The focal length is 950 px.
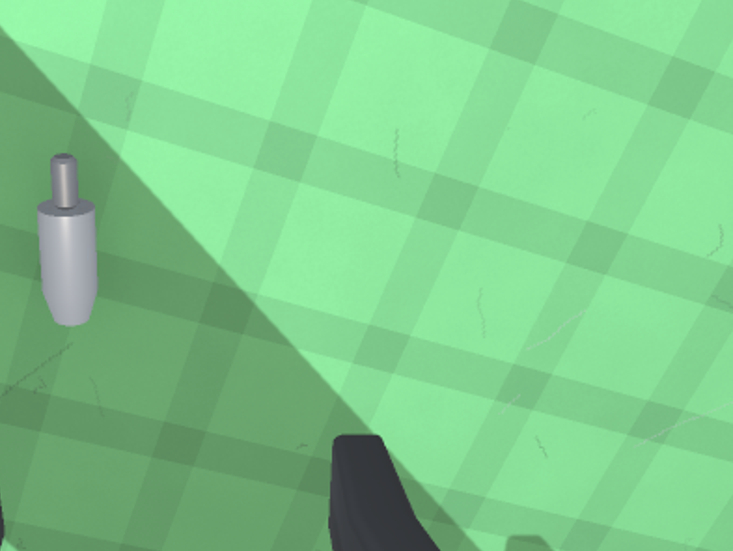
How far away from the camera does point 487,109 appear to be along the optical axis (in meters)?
0.21

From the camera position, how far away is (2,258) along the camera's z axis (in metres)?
0.20

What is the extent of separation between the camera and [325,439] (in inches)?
9.42

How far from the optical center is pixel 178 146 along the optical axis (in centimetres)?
20.1

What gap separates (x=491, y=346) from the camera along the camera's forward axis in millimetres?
238

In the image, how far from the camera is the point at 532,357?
242mm
